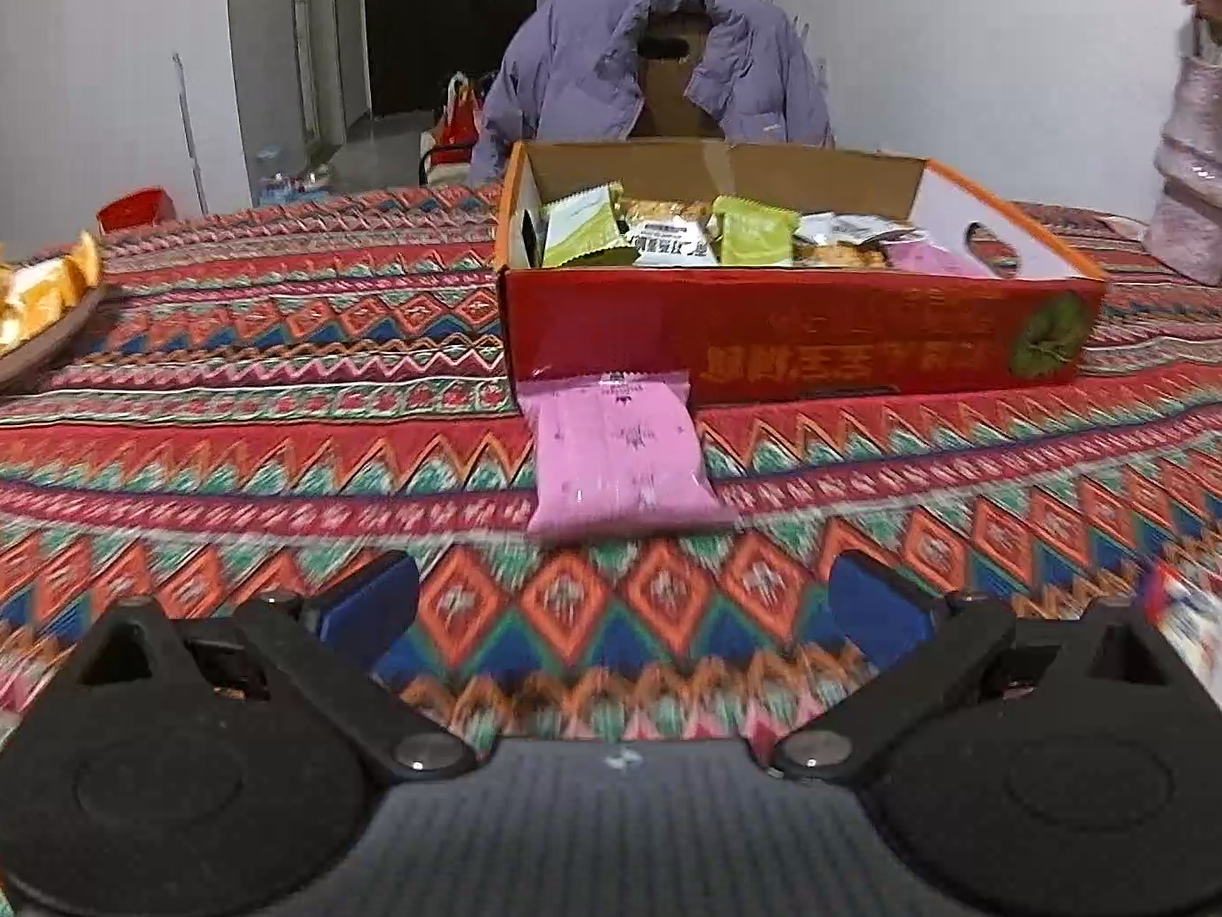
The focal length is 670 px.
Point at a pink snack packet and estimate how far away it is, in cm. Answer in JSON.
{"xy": [619, 457], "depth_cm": 24.8}
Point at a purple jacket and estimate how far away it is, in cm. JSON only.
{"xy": [590, 71], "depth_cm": 104.9}
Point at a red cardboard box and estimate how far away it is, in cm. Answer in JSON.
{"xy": [810, 335], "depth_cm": 29.1}
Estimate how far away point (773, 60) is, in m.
1.057
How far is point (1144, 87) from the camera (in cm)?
65.1
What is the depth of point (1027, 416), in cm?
30.9
